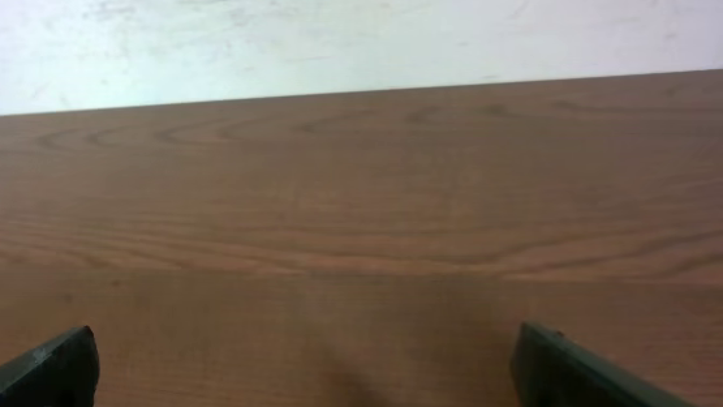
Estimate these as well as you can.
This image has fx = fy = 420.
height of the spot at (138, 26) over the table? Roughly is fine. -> 5 inches
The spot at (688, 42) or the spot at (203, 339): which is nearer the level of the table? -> the spot at (203, 339)
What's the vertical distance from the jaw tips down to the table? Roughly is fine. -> 6 inches
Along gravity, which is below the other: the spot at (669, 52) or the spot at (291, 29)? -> the spot at (669, 52)
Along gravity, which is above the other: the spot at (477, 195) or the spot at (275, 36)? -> the spot at (275, 36)
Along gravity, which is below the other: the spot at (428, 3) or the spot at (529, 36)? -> the spot at (529, 36)
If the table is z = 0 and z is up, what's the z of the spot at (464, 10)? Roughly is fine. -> 4 inches
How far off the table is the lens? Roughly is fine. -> 9 inches
